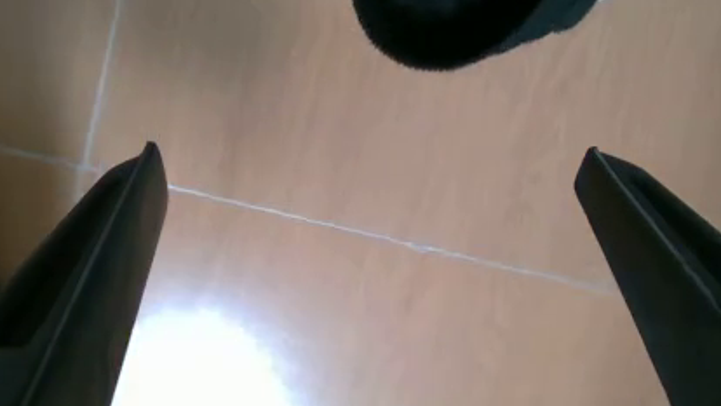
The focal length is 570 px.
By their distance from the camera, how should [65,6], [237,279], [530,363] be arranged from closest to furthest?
1. [65,6]
2. [237,279]
3. [530,363]

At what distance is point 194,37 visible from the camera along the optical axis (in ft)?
1.996

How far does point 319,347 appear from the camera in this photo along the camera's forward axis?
0.704m

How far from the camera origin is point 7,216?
60.2cm

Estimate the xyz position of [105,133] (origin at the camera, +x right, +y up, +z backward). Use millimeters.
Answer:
(-279, 77, -608)

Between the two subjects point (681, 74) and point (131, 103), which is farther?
point (681, 74)

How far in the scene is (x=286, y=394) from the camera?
0.706m

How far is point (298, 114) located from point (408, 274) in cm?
23.9

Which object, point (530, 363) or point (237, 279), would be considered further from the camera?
point (530, 363)

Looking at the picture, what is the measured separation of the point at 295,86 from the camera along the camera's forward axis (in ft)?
2.096

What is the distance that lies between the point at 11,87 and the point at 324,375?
1.599ft

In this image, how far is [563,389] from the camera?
791mm

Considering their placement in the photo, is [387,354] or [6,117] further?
[387,354]

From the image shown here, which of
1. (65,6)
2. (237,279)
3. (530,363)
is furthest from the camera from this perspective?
(530,363)

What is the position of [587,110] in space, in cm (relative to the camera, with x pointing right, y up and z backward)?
(28.4, 11.6, -71.9)

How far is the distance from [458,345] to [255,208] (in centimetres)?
31.9

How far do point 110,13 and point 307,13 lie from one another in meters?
0.211

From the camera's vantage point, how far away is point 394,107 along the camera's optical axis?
0.666 meters

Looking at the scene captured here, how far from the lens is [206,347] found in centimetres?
67.3

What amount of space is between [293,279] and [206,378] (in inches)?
6.34

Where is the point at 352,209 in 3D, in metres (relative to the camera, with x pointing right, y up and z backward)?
(-0.008, -0.007, -0.679)

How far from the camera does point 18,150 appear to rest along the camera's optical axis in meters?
0.592

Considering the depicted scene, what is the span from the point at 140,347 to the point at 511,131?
514 millimetres
